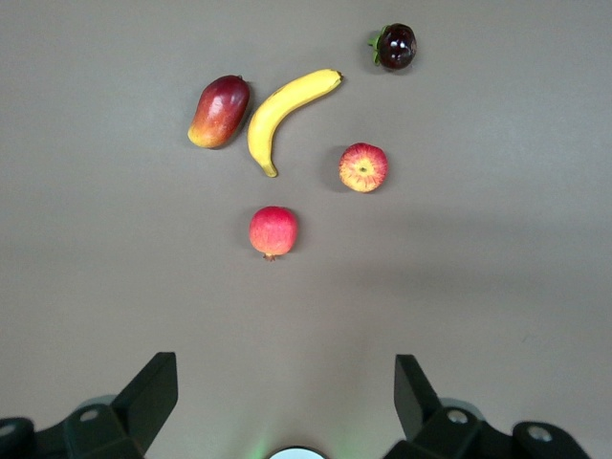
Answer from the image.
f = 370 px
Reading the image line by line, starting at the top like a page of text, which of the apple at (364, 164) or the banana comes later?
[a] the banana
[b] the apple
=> [b]
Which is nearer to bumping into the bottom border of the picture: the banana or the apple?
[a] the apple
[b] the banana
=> [a]
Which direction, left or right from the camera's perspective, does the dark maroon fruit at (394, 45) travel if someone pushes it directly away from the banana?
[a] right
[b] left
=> [a]
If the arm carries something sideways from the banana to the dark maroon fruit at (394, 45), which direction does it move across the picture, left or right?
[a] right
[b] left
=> [a]
